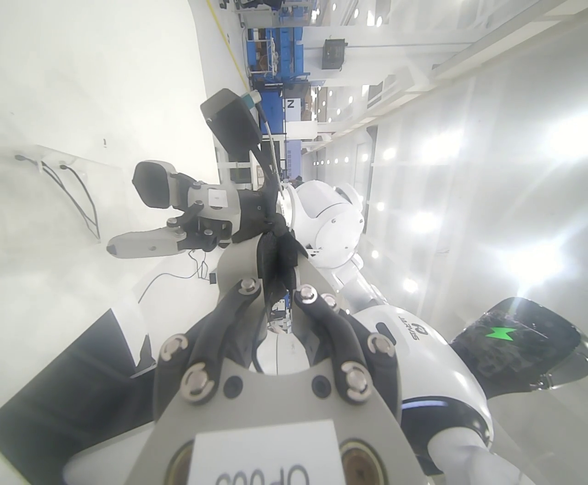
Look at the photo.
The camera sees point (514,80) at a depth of 285.3 centimeters.
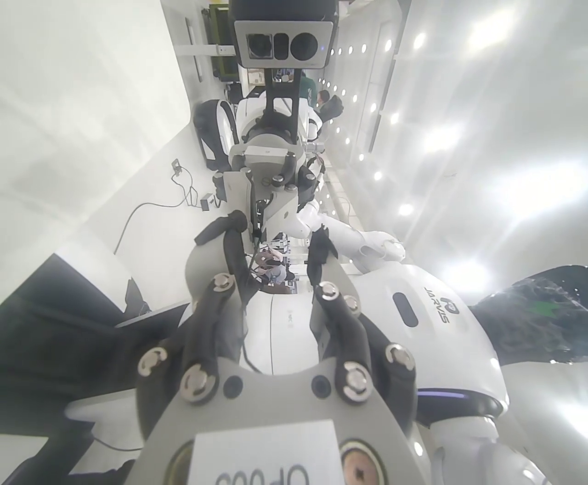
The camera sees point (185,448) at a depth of 4.9 centimeters.
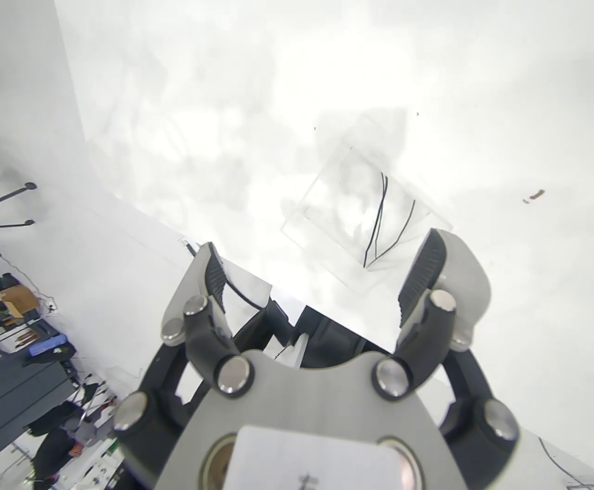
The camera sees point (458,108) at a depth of 14.0 centimeters.
